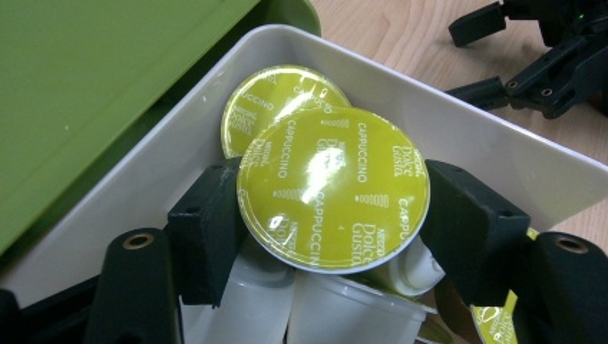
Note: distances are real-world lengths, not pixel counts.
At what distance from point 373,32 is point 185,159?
244 millimetres

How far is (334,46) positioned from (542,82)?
0.16 m

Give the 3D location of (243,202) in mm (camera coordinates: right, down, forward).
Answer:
(-15, 7, 76)

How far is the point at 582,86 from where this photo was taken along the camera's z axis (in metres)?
0.18

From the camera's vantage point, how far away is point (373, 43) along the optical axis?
283mm

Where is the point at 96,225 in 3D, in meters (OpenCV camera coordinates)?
(-0.060, 0.015, 0.089)

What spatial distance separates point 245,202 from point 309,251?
0.065 feet

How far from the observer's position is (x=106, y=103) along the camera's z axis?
84 millimetres

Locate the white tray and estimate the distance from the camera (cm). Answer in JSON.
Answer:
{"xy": [501, 154], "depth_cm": 11.0}

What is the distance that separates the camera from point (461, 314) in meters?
0.11

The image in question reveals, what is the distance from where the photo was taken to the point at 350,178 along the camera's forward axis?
0.07 metres

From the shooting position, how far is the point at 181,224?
0.07 meters

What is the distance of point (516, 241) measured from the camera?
0.07 m

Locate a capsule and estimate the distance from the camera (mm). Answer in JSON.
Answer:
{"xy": [333, 189], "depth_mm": 74}

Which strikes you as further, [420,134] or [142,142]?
[420,134]

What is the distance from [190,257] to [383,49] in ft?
0.88

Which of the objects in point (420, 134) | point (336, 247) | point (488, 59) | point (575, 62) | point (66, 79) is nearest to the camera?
point (336, 247)

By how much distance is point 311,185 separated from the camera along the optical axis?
0.246ft

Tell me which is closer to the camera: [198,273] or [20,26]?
[198,273]
